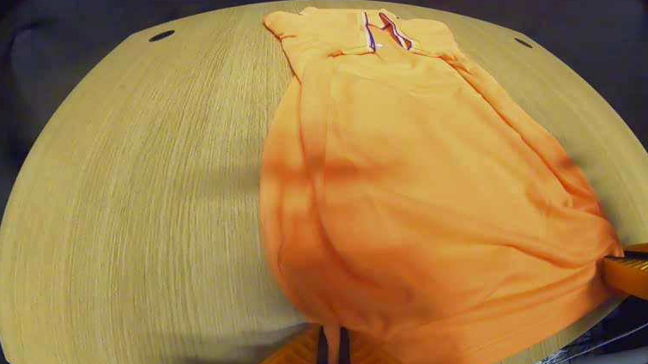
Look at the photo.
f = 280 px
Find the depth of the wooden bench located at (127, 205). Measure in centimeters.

18.0 cm

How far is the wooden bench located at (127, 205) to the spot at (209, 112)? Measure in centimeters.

12.4 cm

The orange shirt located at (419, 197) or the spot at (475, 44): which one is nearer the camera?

The orange shirt located at (419, 197)

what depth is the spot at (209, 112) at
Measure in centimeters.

24.3 cm

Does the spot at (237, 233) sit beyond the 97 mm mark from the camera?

Yes

